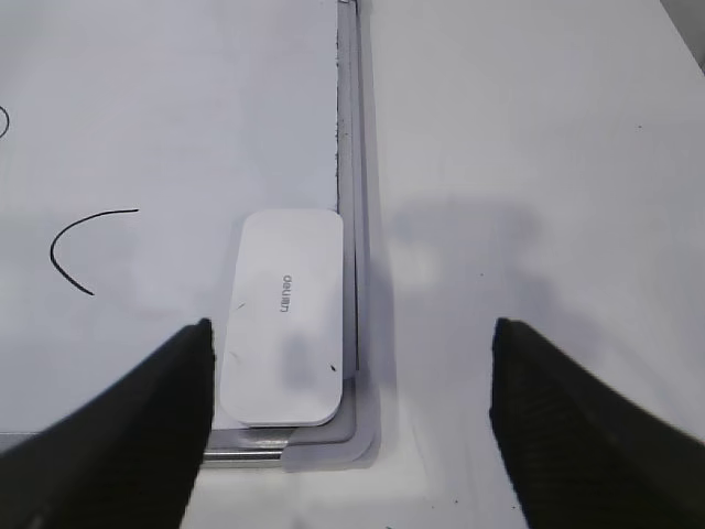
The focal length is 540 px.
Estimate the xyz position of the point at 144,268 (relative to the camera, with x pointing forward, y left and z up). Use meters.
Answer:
(0.352, 0.136, -0.015)

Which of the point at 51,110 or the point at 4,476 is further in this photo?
the point at 51,110

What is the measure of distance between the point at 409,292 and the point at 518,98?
213mm

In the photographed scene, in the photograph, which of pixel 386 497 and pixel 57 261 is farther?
pixel 57 261

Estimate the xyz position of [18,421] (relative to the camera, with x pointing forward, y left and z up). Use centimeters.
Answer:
(29.5, 18.3, -9.6)

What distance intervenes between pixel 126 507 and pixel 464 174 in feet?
1.19

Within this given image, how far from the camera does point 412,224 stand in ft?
1.25

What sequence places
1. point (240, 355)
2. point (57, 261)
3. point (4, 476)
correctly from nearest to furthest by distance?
point (4, 476), point (240, 355), point (57, 261)

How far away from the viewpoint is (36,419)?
0.30 m

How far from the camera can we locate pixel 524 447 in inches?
3.90

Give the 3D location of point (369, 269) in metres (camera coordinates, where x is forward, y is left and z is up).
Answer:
(0.358, -0.010, -0.017)

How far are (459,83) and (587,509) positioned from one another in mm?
431

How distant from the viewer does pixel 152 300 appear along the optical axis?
339 mm

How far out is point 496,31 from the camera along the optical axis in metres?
0.51

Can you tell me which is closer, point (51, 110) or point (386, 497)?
point (386, 497)

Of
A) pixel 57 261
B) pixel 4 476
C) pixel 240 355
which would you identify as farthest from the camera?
pixel 57 261

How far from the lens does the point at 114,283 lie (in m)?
0.34

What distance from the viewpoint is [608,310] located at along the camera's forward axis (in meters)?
0.35

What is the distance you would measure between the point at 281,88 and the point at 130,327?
0.22 meters

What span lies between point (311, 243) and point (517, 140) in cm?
20.4

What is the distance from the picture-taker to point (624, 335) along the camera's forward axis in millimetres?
336

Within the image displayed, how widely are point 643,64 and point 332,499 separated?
1.464 feet

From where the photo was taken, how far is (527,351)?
100 millimetres
